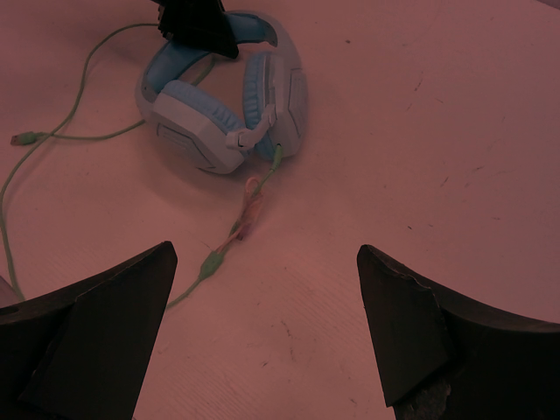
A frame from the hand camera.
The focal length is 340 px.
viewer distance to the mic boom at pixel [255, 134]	12 in.
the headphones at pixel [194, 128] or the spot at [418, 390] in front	The spot at [418, 390].
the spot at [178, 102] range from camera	12 in.
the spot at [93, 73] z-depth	18 in.
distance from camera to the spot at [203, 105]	12 in.
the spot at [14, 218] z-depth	15 in.
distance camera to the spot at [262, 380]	12 in.
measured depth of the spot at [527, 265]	13 in.
